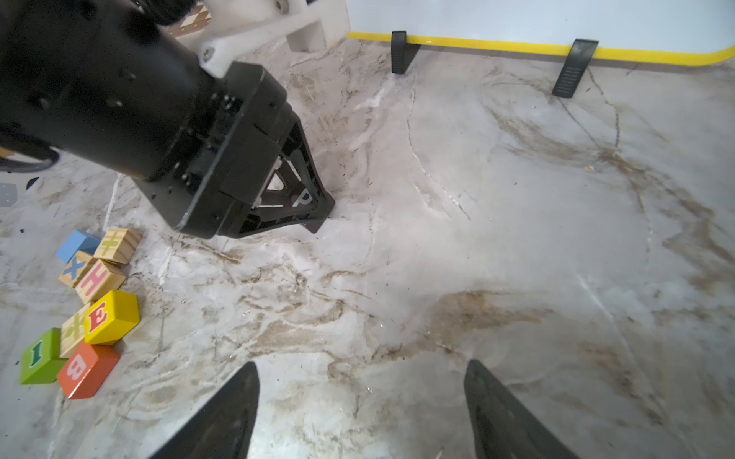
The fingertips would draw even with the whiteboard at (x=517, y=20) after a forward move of 0.165 meters.
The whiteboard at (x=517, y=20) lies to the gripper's right.
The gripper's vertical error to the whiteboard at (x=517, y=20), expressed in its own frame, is 0.130 meters up.
